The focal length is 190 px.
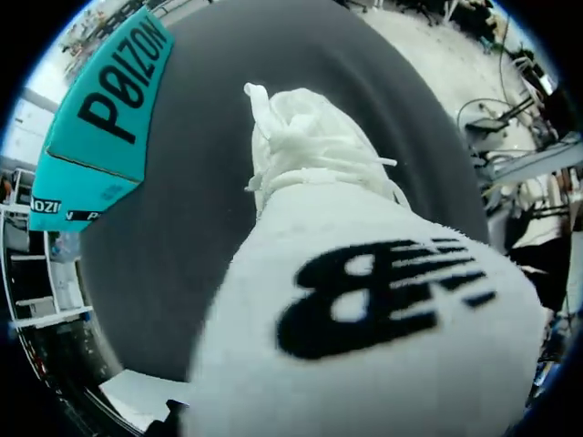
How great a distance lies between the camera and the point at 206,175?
0.185 m

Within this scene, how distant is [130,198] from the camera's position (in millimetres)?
200

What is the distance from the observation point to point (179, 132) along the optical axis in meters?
0.195

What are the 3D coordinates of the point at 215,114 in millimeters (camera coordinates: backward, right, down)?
(-190, -93, -132)

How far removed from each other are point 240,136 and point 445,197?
22.9cm

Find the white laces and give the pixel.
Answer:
[310, 137]

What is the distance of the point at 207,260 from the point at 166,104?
247mm

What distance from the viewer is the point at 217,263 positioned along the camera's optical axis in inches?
7.04

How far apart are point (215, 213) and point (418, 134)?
0.235 m

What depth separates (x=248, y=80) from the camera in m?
0.189

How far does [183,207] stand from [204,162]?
0.054 m

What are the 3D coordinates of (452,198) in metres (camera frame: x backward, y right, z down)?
(-0.155, 0.173, -0.028)

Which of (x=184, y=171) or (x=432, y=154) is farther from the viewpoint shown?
(x=184, y=171)

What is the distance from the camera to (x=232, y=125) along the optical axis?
0.186 meters

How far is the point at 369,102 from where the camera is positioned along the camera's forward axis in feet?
0.560

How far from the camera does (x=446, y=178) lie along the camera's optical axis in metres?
0.157
